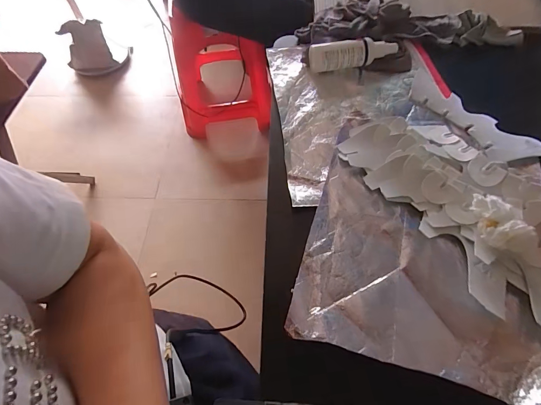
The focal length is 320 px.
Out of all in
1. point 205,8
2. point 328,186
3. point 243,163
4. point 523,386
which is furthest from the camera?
point 243,163

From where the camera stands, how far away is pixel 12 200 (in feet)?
0.653

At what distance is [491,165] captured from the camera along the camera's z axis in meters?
0.346

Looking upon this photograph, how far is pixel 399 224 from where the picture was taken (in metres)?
0.352

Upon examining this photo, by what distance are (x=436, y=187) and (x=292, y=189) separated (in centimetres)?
15.9

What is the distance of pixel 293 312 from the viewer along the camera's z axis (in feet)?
0.980

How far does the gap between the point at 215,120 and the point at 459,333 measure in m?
1.203

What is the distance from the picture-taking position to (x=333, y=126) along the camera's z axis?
43.1 cm

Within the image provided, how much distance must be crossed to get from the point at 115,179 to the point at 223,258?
1.839 ft

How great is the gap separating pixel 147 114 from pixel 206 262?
0.745 meters

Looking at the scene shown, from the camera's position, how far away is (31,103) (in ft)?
5.024

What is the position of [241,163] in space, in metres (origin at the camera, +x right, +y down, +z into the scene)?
(-0.118, -0.157, 1.295)

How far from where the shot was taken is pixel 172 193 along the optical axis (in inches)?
49.70

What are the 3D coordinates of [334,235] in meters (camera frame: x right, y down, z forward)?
(0.069, 0.035, 0.346)

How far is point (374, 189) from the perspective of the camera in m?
0.371

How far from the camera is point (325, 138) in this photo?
1.391 feet

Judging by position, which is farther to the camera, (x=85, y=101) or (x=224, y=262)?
(x=85, y=101)

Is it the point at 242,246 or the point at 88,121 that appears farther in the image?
the point at 88,121

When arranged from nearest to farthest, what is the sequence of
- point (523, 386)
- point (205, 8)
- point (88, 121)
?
point (523, 386), point (205, 8), point (88, 121)

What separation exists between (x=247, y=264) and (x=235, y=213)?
20.9 cm

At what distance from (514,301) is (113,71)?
6.001ft

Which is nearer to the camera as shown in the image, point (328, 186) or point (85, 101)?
point (328, 186)

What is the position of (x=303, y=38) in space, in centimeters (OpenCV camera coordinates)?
(5.4, -26.9, 52.7)
